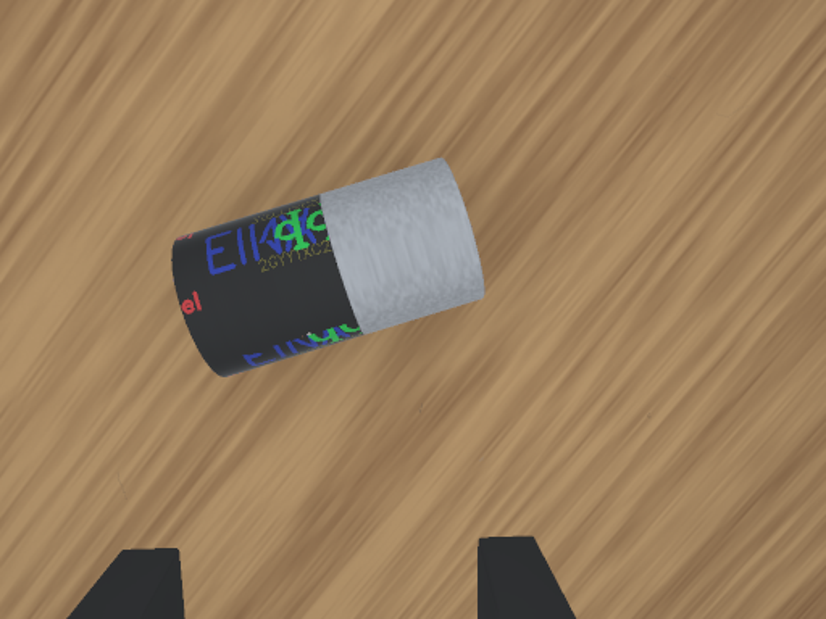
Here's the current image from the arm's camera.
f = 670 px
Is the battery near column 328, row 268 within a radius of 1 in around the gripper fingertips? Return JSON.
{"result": false}
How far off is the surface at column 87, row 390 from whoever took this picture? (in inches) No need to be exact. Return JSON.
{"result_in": 7}
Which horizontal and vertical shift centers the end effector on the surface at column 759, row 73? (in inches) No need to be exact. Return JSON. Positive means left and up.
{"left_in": -4, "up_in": 4}
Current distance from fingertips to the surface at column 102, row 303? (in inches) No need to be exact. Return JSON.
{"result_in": 4}
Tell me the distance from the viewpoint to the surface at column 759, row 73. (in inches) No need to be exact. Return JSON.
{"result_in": 7}
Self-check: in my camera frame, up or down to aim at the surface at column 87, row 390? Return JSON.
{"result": "up"}
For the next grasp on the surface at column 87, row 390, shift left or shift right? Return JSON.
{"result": "left"}
